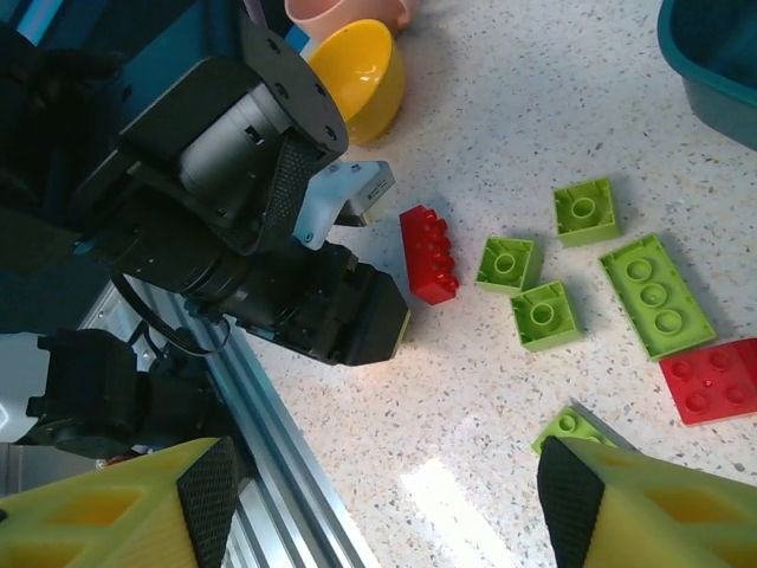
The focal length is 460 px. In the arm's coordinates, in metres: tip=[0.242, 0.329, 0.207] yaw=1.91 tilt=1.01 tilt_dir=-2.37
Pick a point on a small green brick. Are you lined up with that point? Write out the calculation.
Small green brick: pixel (584, 207)
Going straight down, the gripper lands at: (594, 478)
Gap right in the picture ~ 0.026 m (as if seen from straight overhead; perspective puts the point's pixel left of the landing spot)
Gap up in the picture ~ 0.149 m
Picture right, in the arm's axes = (cos(yaw), sin(yaw)) = (cos(1.91), sin(1.91)) = (-0.333, 0.943)
Picture up, in the arm's axes = (-sin(yaw), cos(yaw)) = (-0.943, -0.333)
Move = gap right * picture right + gap up * picture up = 0.026 * (-0.333, 0.943) + 0.149 * (-0.943, -0.333) = (-0.149, -0.025) m
New position = tip + move = (0.242, 0.329) + (-0.149, -0.025) = (0.093, 0.304) m
Distance to move = sqrt((-0.149)**2 + (-0.025)**2) = 0.151 m
Lined up (within 0.02 m)? 0.151 >= 0.02, so no
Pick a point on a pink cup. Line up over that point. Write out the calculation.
Pink cup: pixel (314, 18)
Going straight down, the gripper lands at: (594, 478)
Gap right in the picture ~ -0.146 m
Gap up in the picture ~ 0.378 m
Picture right, in the arm's axes = (cos(yaw), sin(yaw)) = (cos(1.91), sin(1.91)) = (-0.333, 0.943)
Picture up, in the arm's axes = (-sin(yaw), cos(yaw)) = (-0.943, -0.333)
Move = gap right * picture right + gap up * picture up = -0.146 * (-0.333, 0.943) + 0.378 * (-0.943, -0.333) = (-0.308, -0.264) m
New position = tip + move = (0.242, 0.329) + (-0.308, -0.264) = (-0.066, 0.065) m
Distance to move = sqrt((-0.308)**2 + (-0.264)**2) = 0.406 m
Lined up before the move (within 0.02 m)? 0.406 >= 0.02, so no
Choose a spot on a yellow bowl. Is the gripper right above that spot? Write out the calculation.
Yellow bowl: pixel (358, 65)
Going straight down, the gripper lands at: (594, 478)
Gap right in the picture ~ -0.131 m
Gap up in the picture ~ 0.354 m
Picture right, in the arm's axes = (cos(yaw), sin(yaw)) = (cos(1.91), sin(1.91)) = (-0.333, 0.943)
Picture up, in the arm's axes = (-sin(yaw), cos(yaw)) = (-0.943, -0.333)
Move = gap right * picture right + gap up * picture up = -0.131 * (-0.333, 0.943) + 0.354 * (-0.943, -0.333) = (-0.290, -0.241) m
New position = tip + move = (0.242, 0.329) + (-0.290, -0.241) = (-0.048, 0.088) m
Distance to move = sqrt((-0.290)**2 + (-0.241)**2) = 0.377 m
Lined up (within 0.02 m)? 0.377 >= 0.02, so no
